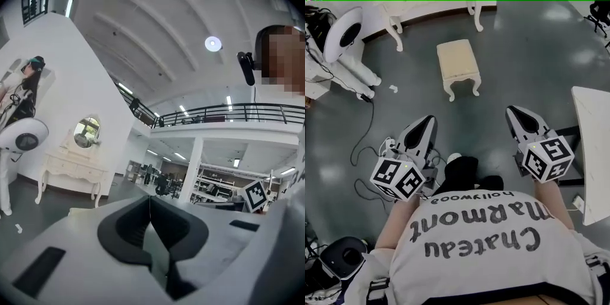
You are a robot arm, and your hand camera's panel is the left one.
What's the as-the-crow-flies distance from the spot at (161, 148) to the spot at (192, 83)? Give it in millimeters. 3898 mm
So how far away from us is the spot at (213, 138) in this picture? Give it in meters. 2.408 m
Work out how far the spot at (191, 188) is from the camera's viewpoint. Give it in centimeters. 237.5 cm
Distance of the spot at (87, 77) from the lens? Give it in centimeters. 120.6 cm
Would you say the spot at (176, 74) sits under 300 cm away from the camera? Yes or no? no
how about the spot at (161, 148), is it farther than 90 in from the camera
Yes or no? yes
